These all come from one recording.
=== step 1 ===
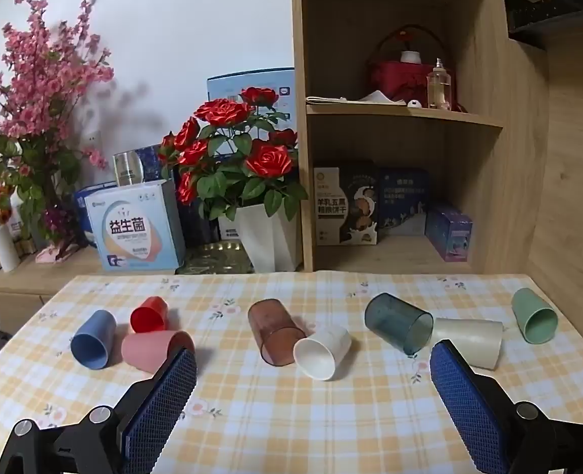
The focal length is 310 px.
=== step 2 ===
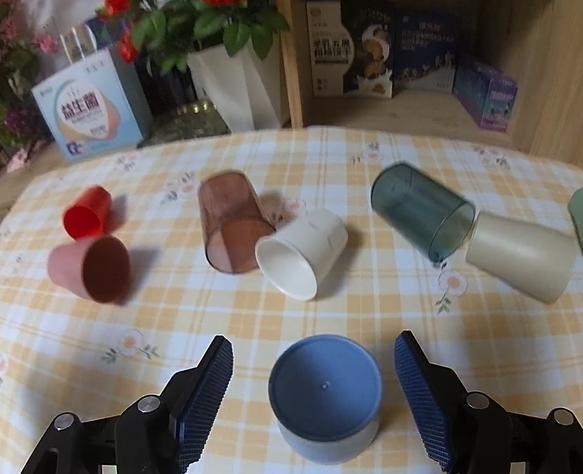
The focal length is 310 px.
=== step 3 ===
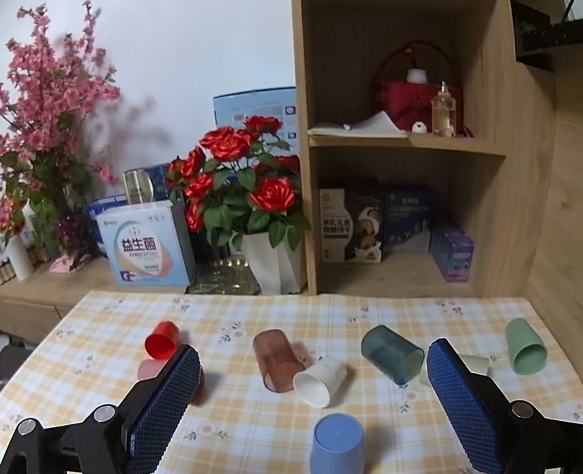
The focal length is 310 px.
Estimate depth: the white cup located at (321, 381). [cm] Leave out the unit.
40.6
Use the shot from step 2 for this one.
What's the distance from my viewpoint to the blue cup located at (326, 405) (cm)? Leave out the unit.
12.2
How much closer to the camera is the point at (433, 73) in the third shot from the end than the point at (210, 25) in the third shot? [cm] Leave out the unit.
23.9
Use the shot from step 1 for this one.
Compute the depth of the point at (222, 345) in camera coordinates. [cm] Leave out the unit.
48.0
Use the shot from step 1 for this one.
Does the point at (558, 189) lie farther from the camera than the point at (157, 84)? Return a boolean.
False
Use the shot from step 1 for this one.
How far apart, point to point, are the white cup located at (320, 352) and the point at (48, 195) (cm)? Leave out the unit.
117.0
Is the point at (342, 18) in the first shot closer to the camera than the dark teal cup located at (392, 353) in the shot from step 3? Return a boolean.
False
